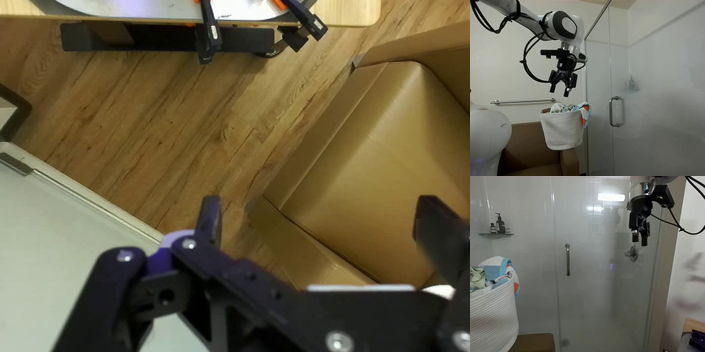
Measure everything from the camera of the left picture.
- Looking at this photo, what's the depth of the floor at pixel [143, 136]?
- roughly 132.8 cm
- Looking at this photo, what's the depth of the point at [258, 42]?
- roughly 125.9 cm
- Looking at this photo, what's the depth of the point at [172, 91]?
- roughly 131.5 cm
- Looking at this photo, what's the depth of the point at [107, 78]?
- roughly 126.3 cm
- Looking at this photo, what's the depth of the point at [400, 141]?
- roughly 96.7 cm
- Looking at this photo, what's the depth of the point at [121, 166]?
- roughly 133.5 cm
